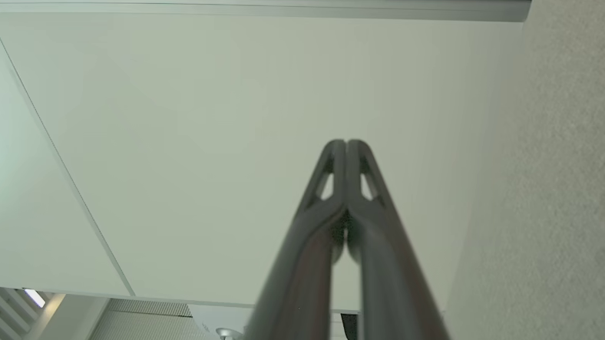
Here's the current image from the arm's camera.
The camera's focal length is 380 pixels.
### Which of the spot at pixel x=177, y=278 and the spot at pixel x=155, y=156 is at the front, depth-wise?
Pretty sure it's the spot at pixel x=155, y=156.

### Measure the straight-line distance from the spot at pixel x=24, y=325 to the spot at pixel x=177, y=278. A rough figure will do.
Close to 193 cm.

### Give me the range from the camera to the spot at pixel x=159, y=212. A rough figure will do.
Around 109 cm.

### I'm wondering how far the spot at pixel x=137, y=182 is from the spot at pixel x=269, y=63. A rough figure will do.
They're about 51 cm apart.

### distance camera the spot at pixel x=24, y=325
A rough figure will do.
Roughly 257 cm.

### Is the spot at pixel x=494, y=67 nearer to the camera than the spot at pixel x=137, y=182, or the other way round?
Pretty sure it's the spot at pixel x=494, y=67.

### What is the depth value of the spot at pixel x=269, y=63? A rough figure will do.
I'd say 74 cm.

